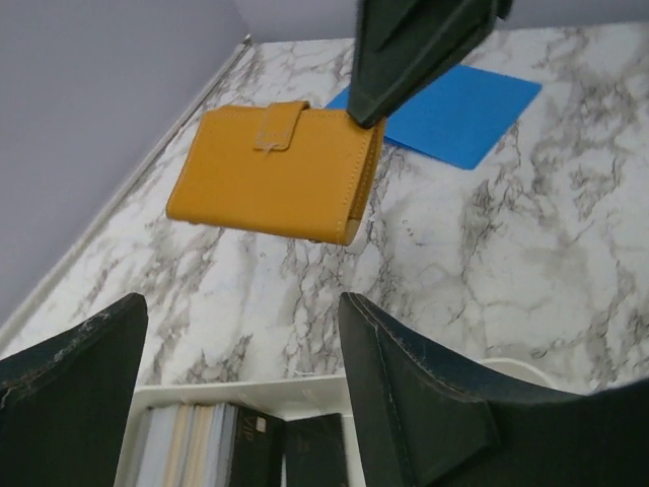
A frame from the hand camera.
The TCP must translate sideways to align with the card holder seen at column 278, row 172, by 0.6 in right.
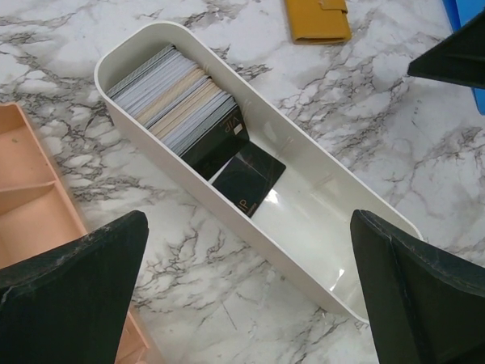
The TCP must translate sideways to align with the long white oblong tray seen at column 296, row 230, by 1.5 in right.
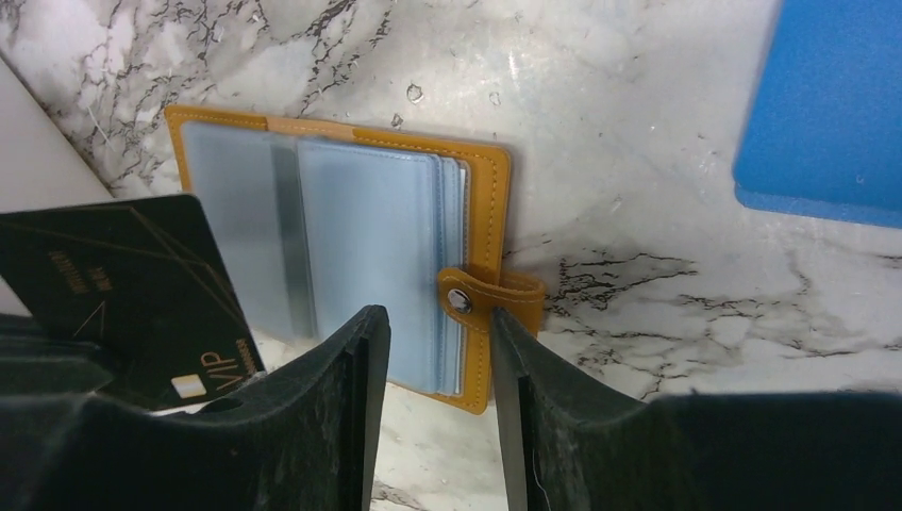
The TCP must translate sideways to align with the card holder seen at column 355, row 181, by 1.1 in left.
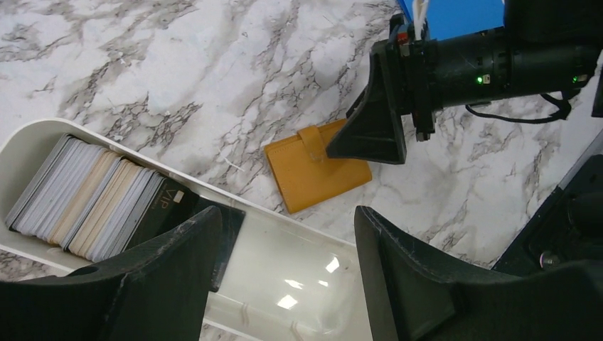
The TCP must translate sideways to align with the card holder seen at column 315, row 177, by 0.8 in right.
